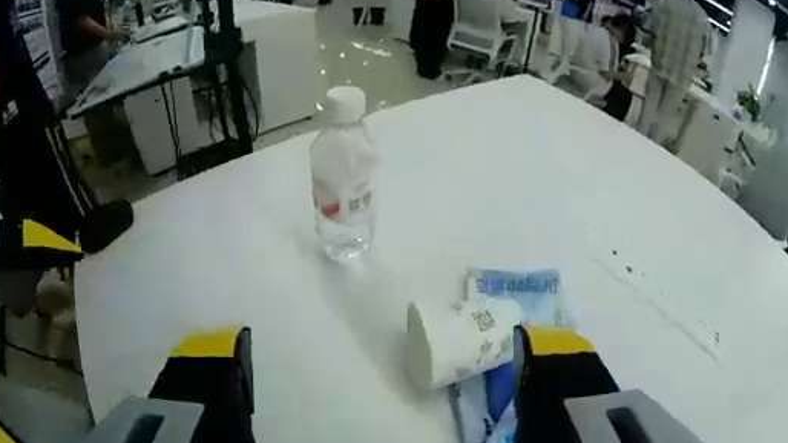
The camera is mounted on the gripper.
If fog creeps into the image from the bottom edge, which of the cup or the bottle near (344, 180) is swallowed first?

The cup.

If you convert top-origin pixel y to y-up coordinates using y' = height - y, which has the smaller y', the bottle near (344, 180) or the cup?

The cup.

